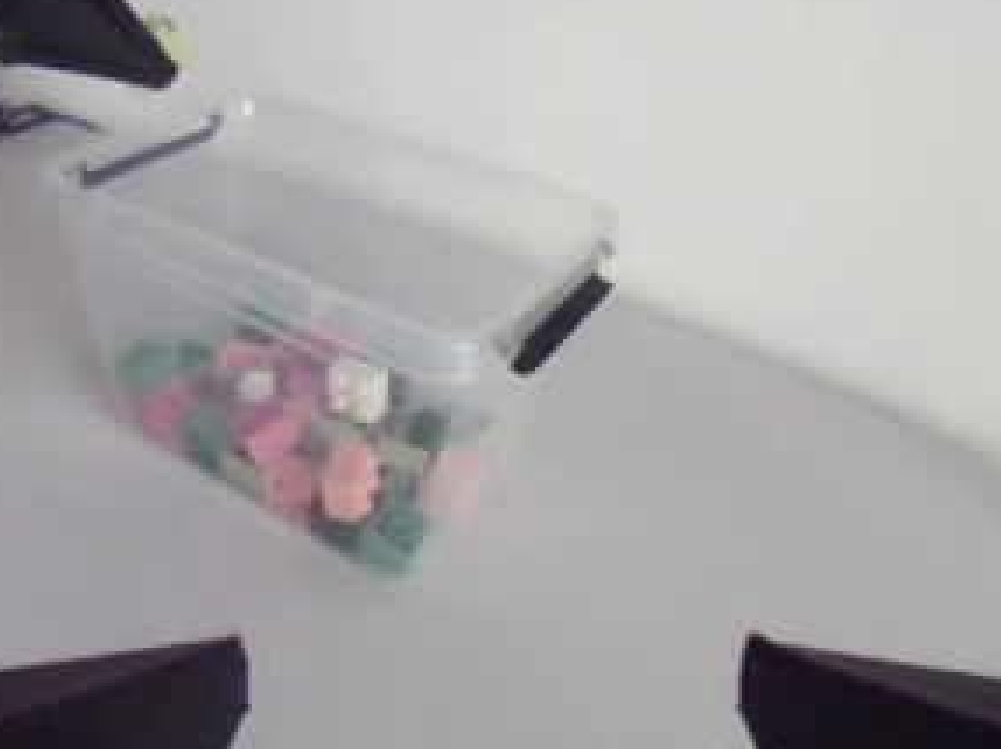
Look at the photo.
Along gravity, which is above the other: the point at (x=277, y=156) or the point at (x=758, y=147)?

The point at (x=758, y=147) is higher.

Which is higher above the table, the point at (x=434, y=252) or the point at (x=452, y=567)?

The point at (x=434, y=252) is higher.

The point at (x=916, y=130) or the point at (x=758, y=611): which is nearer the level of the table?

It's the point at (x=758, y=611).

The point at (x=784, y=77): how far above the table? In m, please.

It's 0.242 metres up.

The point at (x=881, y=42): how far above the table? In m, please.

Its height is 0.300 metres.

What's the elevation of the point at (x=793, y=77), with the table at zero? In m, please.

It's 0.245 metres up.

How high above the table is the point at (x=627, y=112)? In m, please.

It's 0.167 metres up.

